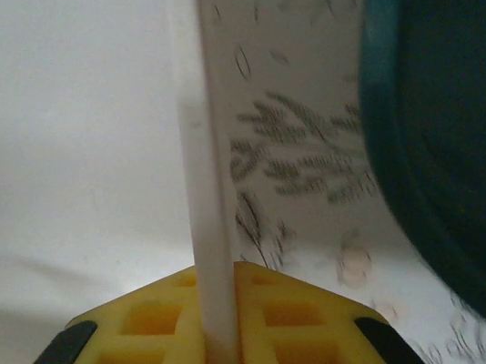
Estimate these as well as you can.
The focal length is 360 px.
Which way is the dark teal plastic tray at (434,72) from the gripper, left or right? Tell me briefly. Right, judging by the image.
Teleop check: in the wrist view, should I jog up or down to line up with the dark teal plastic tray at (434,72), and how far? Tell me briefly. 4.5 cm up relative to the gripper axis.
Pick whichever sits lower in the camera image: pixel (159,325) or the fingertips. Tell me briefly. Pixel (159,325) is lower in the camera image.
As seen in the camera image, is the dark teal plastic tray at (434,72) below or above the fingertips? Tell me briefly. The dark teal plastic tray at (434,72) appears above the fingertips in the camera image.
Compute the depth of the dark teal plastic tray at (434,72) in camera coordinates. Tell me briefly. It's about 11.4 cm away.
